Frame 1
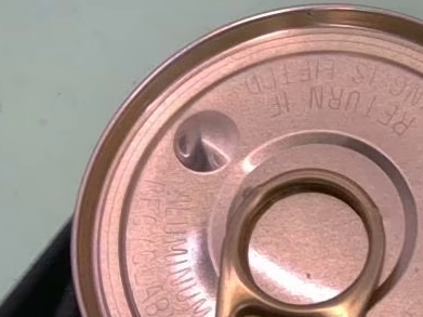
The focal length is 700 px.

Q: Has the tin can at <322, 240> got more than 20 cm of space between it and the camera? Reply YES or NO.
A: NO
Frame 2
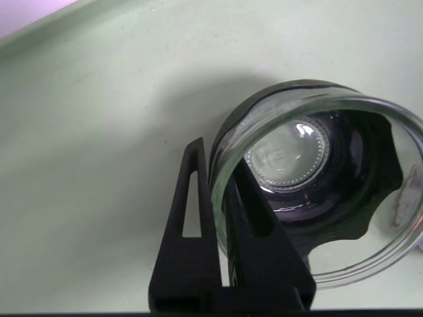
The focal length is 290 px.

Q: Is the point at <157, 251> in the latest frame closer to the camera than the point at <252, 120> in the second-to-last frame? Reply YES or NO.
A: NO
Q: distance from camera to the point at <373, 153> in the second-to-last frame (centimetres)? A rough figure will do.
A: 9 cm
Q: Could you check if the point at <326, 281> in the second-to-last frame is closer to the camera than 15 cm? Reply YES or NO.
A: YES
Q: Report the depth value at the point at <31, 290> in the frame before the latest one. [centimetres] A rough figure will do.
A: 9 cm
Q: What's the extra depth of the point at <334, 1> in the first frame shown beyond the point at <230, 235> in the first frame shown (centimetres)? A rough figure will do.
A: 5 cm
